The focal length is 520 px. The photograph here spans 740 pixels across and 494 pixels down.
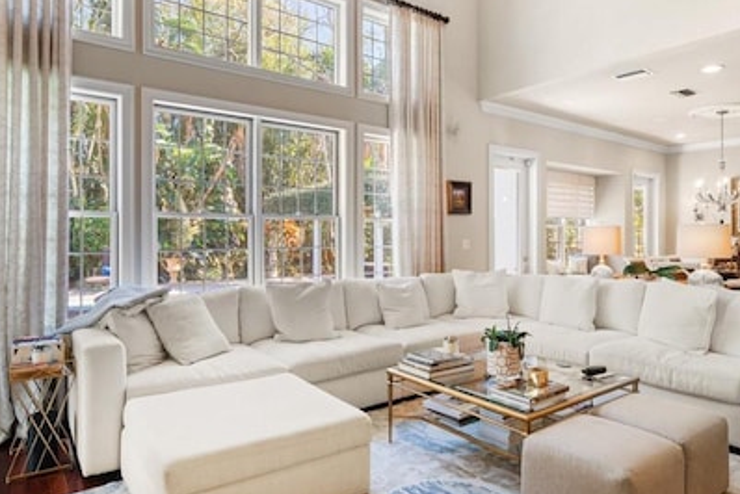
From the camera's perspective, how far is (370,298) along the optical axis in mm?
4487

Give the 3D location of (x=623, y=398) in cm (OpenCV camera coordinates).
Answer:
(127, 75, 260)

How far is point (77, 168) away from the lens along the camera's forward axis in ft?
12.1

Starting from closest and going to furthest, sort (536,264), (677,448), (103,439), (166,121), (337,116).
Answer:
(677,448) → (103,439) → (166,121) → (337,116) → (536,264)

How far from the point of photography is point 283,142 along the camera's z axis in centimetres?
468

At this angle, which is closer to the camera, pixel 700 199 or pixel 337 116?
pixel 337 116

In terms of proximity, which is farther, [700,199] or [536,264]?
[700,199]

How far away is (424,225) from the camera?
542cm

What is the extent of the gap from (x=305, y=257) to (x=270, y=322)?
1013 mm

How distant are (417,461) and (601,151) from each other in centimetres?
670

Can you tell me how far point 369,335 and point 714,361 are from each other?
233 centimetres

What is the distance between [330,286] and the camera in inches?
164

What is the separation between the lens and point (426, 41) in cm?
544

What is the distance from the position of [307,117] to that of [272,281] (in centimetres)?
154

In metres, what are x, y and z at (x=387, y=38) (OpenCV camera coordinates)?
(0.19, -2.16, 5.30)

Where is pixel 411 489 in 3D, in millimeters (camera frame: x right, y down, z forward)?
(206, 1165, 2560)

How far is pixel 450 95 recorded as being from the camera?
228 inches

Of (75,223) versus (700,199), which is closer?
(75,223)

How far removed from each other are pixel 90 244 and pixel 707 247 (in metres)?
5.70

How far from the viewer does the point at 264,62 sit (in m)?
4.54

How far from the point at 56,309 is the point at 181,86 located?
1.85 meters

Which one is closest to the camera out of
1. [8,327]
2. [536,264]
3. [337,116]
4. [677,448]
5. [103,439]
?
[677,448]

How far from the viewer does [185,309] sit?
3.39 m
